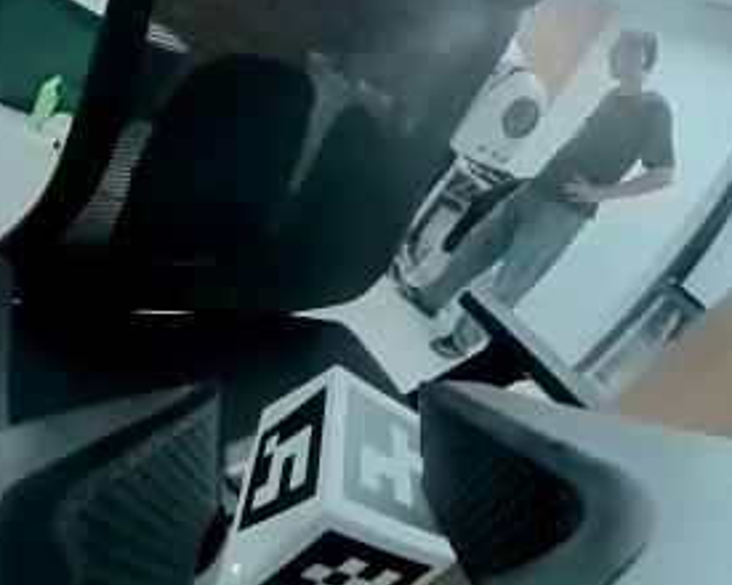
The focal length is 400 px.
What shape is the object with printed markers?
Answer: A cube
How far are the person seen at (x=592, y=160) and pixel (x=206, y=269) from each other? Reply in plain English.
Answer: The segment joining the person seen at (x=592, y=160) and pixel (x=206, y=269) has a length of 71.6 in.
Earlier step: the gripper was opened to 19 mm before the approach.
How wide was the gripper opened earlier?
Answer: 19 mm
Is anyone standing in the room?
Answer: Yes, one person is
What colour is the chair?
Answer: The chair is black.
